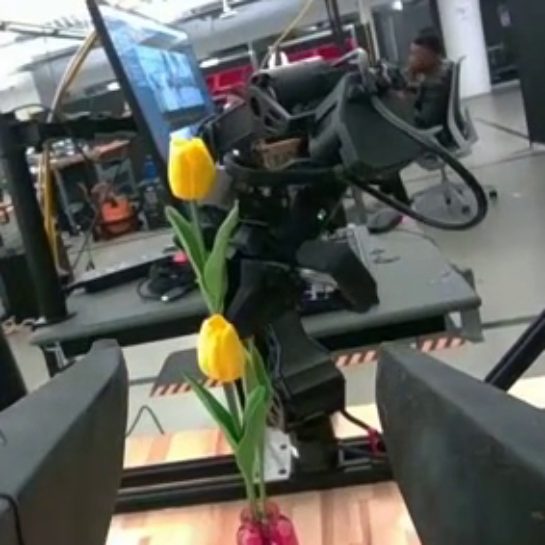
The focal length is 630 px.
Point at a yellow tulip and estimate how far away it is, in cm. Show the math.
Pixel: (220, 349)
Edges: (221, 314), (221, 382)
Apparent size = 382 - 314 = 68 px
Real size ≈ 4.8 cm
Depth = focal length · real size / apparent size = 630 · 4.8 / 68 = 44.5 cm
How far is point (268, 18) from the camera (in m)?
5.01
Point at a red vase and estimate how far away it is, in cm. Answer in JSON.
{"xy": [266, 542], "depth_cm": 53.4}
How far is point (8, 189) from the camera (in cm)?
115.0
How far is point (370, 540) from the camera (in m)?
0.66
